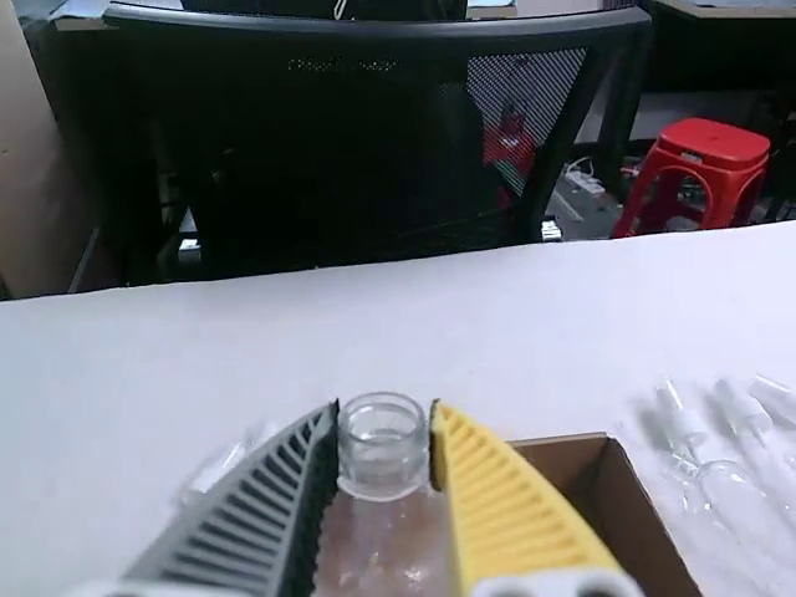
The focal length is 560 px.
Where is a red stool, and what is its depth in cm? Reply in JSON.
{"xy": [697, 174], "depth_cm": 157.2}
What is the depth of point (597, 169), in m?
2.18
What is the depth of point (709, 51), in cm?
189.0
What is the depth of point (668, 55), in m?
1.89
